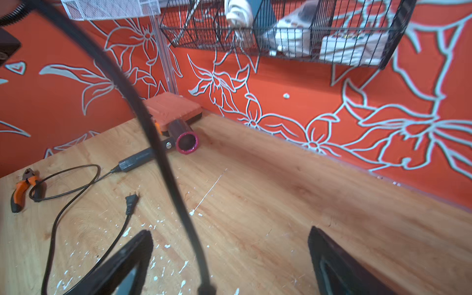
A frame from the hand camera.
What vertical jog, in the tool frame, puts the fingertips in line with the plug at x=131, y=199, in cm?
The gripper should go 20.6 centimeters down.
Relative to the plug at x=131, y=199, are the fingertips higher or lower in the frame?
The fingertips are lower in the frame.
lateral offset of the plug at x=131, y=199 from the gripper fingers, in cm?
From here, 24.5 centimeters left.
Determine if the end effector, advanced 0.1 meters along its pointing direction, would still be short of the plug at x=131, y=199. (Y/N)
Y
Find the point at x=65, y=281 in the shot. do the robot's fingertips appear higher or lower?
The robot's fingertips are higher in the shot.
